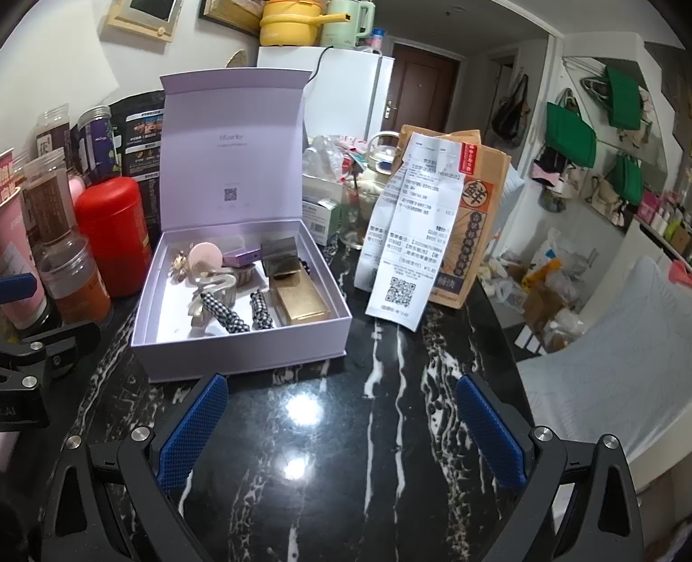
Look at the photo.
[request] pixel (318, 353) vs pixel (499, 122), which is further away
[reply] pixel (499, 122)
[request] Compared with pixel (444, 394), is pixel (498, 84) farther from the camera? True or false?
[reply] true
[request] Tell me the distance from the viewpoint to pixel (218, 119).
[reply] 33.5 cm
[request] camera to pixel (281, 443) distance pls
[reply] 21.2 cm
